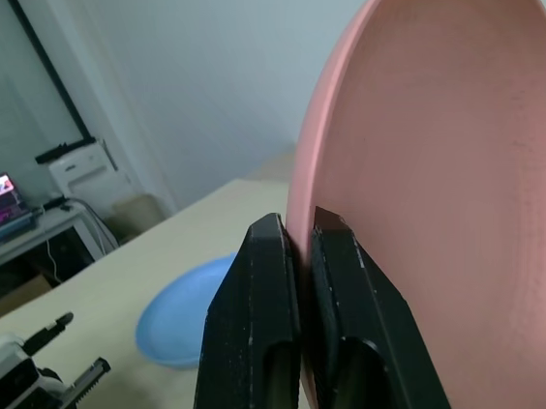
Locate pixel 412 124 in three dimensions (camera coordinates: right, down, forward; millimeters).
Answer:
(49, -28, 135)

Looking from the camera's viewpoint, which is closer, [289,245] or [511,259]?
[289,245]

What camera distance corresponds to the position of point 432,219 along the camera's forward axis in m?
0.144

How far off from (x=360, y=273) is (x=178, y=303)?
0.489 metres

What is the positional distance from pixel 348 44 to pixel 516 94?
0.415 ft

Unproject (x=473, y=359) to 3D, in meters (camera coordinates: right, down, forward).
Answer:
(0.081, 0.063, 0.159)

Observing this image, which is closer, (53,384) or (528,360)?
(528,360)

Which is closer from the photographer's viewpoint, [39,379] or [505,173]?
[505,173]

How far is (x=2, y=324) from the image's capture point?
689mm

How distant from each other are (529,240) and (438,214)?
0.071 m

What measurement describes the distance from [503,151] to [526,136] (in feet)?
0.048

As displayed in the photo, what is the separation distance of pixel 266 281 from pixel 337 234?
0.060ft

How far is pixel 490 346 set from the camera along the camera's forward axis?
0.542ft

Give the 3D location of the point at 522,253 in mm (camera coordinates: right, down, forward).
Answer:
(117, 23, 183)

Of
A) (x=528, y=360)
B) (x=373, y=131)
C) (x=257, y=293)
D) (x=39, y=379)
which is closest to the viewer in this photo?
(x=257, y=293)

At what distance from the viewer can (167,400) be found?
384mm

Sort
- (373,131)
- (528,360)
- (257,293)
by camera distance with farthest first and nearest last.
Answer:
(528,360) → (373,131) → (257,293)

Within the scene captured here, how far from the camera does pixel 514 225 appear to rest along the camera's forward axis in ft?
0.595

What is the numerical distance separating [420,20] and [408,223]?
67mm

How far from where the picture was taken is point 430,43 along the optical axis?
0.431ft

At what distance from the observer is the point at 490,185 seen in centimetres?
17.1

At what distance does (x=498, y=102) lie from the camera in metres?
0.167

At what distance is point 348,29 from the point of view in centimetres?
8.6
